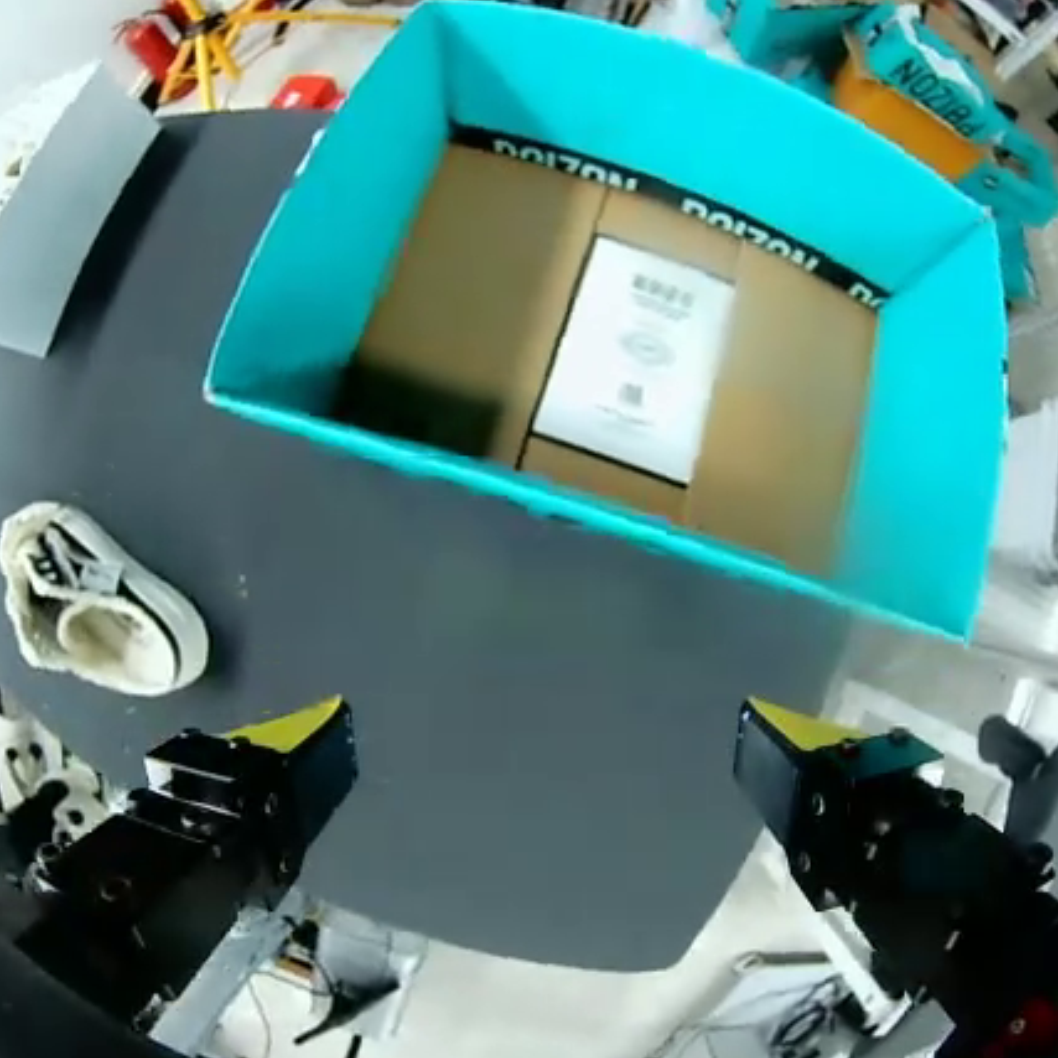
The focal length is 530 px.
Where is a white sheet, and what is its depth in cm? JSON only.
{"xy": [633, 350], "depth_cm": 35.3}
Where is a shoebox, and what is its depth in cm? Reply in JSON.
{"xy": [920, 486], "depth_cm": 28.1}
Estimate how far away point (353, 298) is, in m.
0.303
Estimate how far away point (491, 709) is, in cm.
35.2
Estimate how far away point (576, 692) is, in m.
0.355
